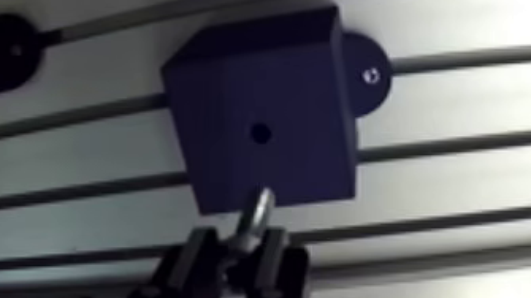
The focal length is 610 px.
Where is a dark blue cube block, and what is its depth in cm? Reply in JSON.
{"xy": [257, 92], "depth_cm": 25.4}
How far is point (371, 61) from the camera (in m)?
0.306
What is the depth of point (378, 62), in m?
0.307
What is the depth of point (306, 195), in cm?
27.7
